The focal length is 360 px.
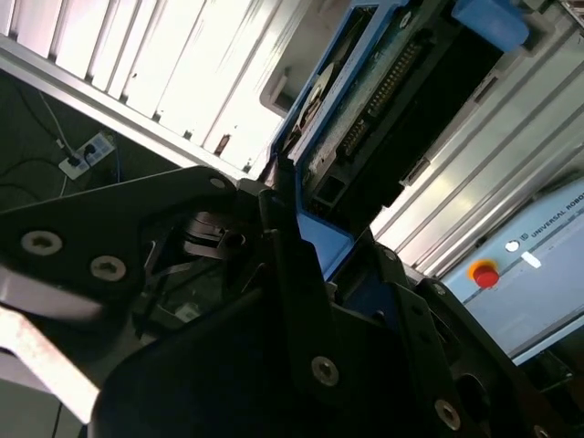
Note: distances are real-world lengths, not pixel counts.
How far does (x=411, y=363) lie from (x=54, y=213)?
0.264ft

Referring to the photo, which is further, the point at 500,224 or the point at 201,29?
the point at 500,224

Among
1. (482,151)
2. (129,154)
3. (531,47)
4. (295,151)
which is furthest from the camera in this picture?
(129,154)

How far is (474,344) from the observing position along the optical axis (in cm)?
10.1

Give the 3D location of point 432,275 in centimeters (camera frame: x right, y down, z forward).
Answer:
(21.1, 8.6, 53.4)

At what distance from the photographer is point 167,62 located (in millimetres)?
388

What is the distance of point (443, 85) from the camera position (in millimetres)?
105

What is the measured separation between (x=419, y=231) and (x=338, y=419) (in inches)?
18.37

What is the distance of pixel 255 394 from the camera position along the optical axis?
62mm

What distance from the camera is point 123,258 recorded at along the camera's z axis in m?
0.071

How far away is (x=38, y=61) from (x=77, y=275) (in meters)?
0.436

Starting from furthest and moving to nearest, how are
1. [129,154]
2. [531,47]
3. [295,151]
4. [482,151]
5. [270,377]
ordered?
1. [129,154]
2. [482,151]
3. [531,47]
4. [295,151]
5. [270,377]

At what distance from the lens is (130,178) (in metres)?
1.369

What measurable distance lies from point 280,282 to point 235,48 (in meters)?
0.361

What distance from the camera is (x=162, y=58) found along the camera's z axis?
0.386 m

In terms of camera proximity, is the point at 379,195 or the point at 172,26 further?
the point at 172,26

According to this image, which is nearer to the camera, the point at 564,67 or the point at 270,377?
the point at 270,377

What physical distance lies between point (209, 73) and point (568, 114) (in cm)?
40.7

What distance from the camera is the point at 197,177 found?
106 mm

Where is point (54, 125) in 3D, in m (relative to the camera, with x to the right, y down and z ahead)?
(-0.841, -0.327, 1.277)

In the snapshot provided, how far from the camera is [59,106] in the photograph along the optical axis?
1244 millimetres

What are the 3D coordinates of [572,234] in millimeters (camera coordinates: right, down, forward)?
(357, 21, 452)

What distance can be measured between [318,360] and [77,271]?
46 mm
